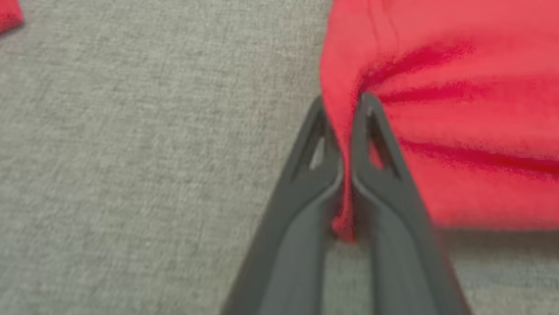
Query: What's the distance from my viewpoint to the spot at column 409, row 245, in cm? Answer in a sentence.
Result: The spot at column 409, row 245 sits about 7.0cm away.
Query: What's the distance from my viewpoint to the spot at column 99, row 157, in cm? Answer in a sentence.
Result: The spot at column 99, row 157 sits about 13.7cm away.
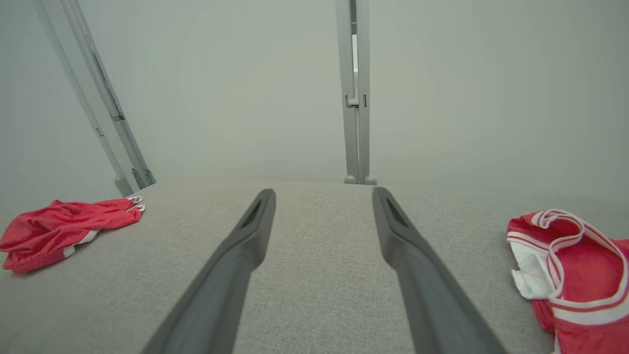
Query: What's the distance from my viewpoint to the spot at column 376, row 291, in cm? Answer in a sentence.
Result: The spot at column 376, row 291 sits about 26.9cm away.
Query: What's the distance from my viewpoint to the spot at column 151, row 173, in cm? Answer in a sentence.
Result: The spot at column 151, row 173 sits about 116.2cm away.
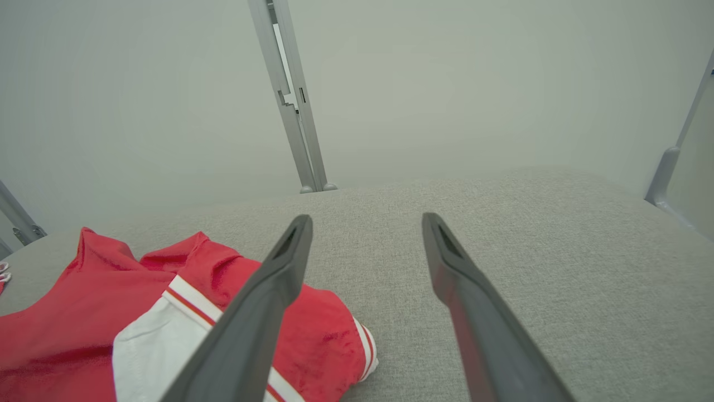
Query: What's the distance from my viewpoint to the spot at column 531, row 264, in cm? Answer in a sentence.
Result: The spot at column 531, row 264 sits about 26.3cm away.
Query: What's the distance from my viewpoint to the spot at column 470, row 343, in cm? Answer in a sentence.
Result: The spot at column 470, row 343 sits about 6.8cm away.
